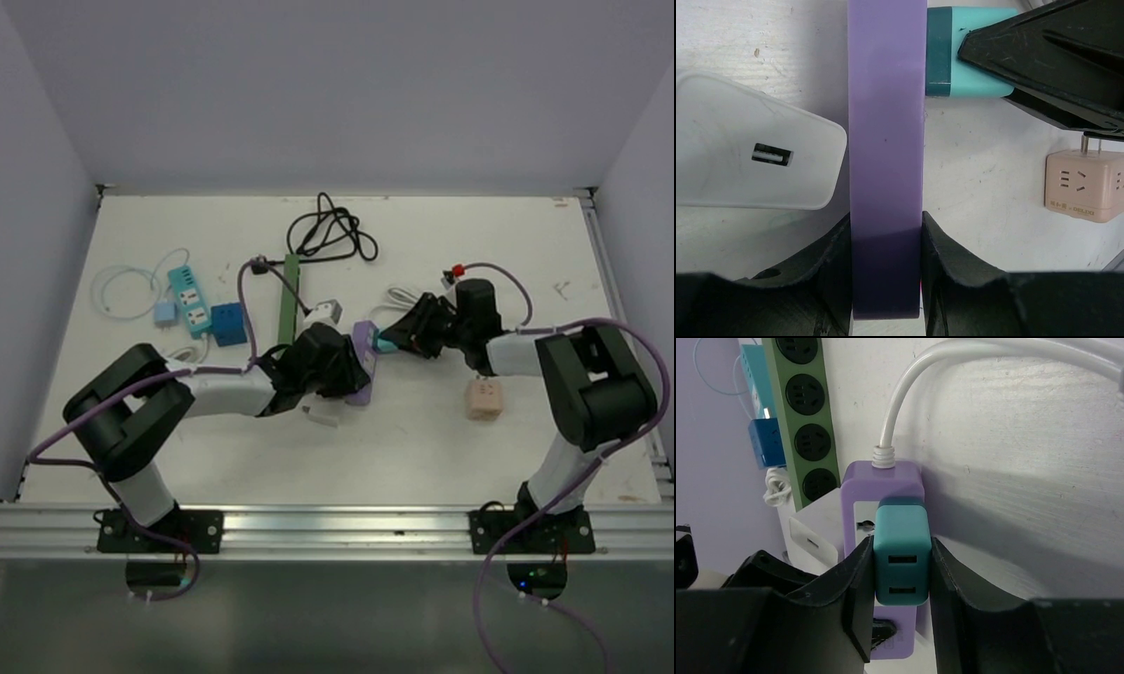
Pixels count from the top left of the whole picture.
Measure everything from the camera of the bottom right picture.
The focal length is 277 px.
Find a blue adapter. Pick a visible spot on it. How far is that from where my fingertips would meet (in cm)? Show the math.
Where the fingertips would meet: pixel (902, 543), depth ≈ 14.9 cm
Blue adapter: pixel (763, 443), depth ≈ 33.5 cm
Forward = object depth - fingertip depth = 33.5 - 14.9 = 18.6 cm
Right of the fingertips ≈ -17.2 cm
Down from the fingertips ≈ -10.0 cm
Distance = sqrt(forward^2 + right^2 + down^2) = sqrt(18.6^2 + (-17.2)^2 + (-10.0)^2) = 27.2 cm
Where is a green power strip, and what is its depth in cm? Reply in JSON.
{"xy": [802, 423], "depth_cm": 26.4}
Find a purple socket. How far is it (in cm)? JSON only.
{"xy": [882, 477], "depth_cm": 14.9}
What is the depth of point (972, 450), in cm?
14.3
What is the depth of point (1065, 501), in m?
0.110
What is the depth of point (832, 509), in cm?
23.5
